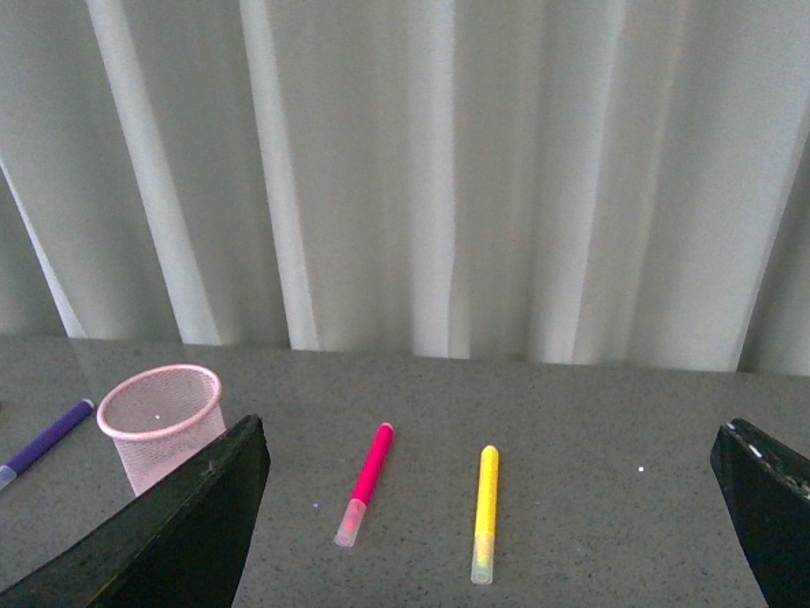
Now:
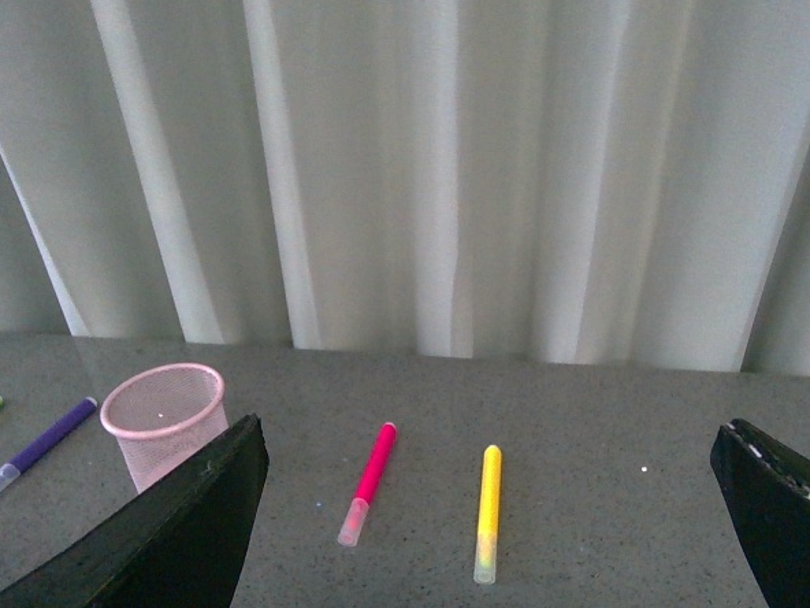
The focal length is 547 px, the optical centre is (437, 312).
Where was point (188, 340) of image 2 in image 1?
[185, 341]
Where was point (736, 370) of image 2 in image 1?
[733, 370]
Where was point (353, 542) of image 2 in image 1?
[350, 543]
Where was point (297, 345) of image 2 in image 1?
[294, 346]
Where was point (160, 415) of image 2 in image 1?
[157, 417]
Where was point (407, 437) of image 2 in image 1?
[404, 438]
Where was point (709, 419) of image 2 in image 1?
[705, 419]
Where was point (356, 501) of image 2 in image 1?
[353, 502]
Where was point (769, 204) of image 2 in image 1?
[765, 205]
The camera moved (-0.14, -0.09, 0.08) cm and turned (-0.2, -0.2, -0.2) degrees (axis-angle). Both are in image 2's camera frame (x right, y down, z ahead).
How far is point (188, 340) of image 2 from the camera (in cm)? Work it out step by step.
In image 1: (185, 341)
Lens distortion: small
Without the rotation = (185, 341) rotated by (0.2, 0.2, 0.2) degrees = (187, 338)
Shift in y = 338 - 340 = -2 px, too small to triangulate
Depth ≈ 69.4 cm
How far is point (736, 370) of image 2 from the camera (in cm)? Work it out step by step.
In image 1: (733, 370)
Lens distortion: small
Without the rotation = (733, 370) rotated by (0.2, 0.2, 0.2) degrees = (735, 369)
Shift in x = 735 - 736 = -1 px, too small to triangulate
Depth ≈ 63.8 cm
